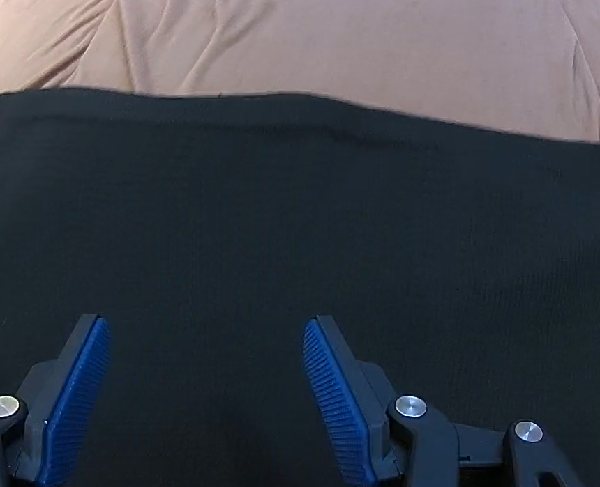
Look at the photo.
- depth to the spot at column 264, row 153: 22.6 centimetres
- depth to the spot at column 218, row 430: 17.8 centimetres
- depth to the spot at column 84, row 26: 29.3 centimetres
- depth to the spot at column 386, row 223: 21.6 centimetres
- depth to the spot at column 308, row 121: 23.0 centimetres
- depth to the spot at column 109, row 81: 26.6 centimetres
